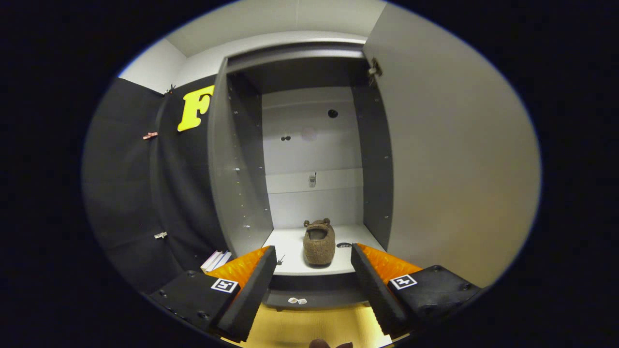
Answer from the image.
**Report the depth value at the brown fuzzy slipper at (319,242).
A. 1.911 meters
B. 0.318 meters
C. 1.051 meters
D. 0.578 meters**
B

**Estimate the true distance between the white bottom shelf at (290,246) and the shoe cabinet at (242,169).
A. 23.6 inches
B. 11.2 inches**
B

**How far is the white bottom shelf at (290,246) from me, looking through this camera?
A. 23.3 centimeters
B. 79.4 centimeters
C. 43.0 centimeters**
C

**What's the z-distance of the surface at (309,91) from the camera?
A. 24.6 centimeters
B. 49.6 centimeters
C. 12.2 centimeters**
B

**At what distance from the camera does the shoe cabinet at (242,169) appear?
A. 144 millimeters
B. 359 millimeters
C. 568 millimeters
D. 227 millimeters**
B

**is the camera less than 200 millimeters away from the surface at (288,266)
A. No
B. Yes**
A

